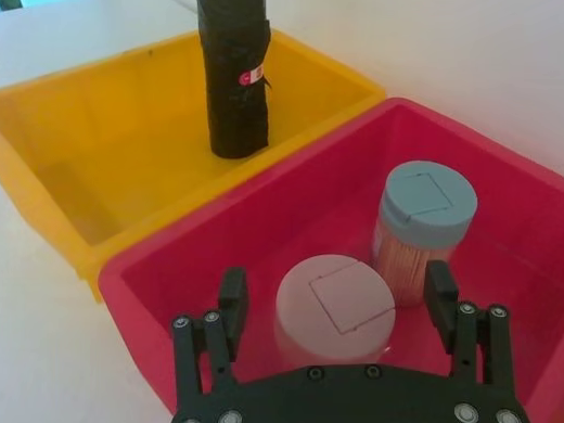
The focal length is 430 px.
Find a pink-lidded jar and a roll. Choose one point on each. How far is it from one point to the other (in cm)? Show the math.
Pink-lidded jar: pixel (336, 302), depth ≈ 17.5 cm
Roll: pixel (234, 43), depth ≈ 28.0 cm
Difference in the image plane ≈ 15.3 cm
Depth difference = 28.0 - 17.5 = 10.5 cm
Total distance = sqrt(difference in the image plane^2 + depth difference^2) = sqrt(15.3^2 + 10.5^2) = 18.6 cm
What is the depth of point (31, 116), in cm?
31.5
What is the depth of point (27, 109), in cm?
31.1
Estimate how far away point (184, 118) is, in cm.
38.8
